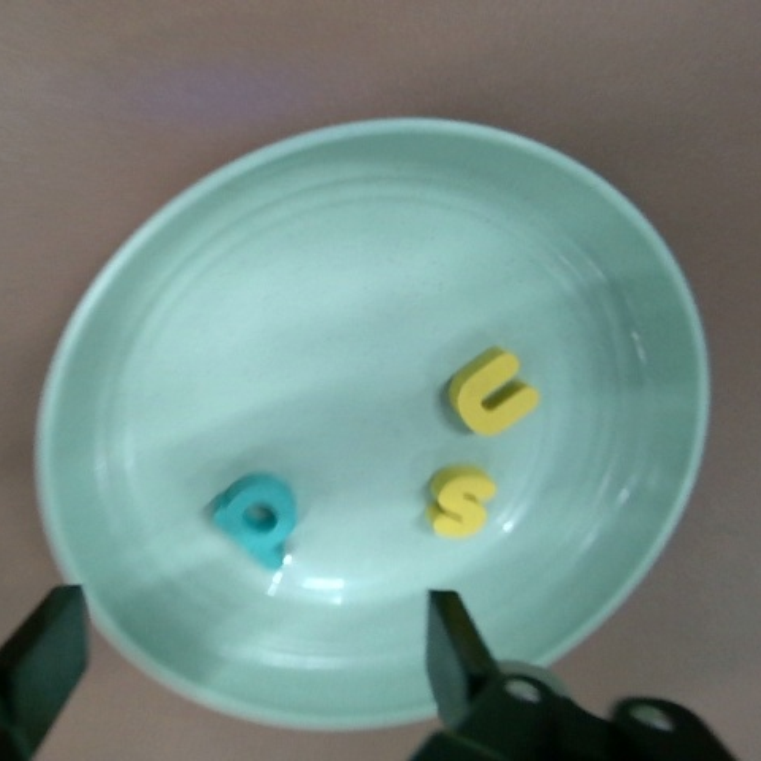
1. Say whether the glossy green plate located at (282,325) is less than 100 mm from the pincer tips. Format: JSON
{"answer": true}
